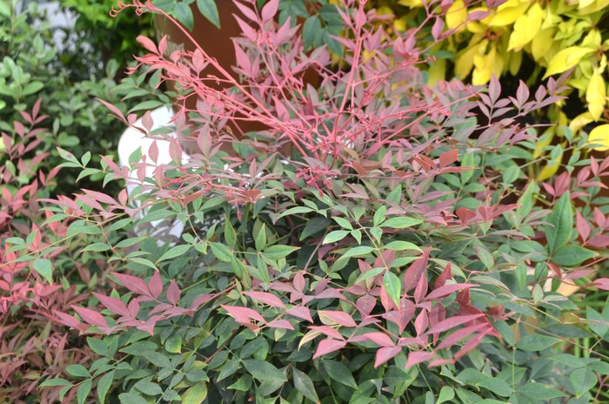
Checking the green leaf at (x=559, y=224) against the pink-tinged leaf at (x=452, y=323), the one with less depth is the pink-tinged leaf.
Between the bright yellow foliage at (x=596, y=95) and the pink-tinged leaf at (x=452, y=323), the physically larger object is the bright yellow foliage.
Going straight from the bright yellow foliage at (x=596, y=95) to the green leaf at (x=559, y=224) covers 11.9 inches.
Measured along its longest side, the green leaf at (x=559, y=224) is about 2.4 inches.
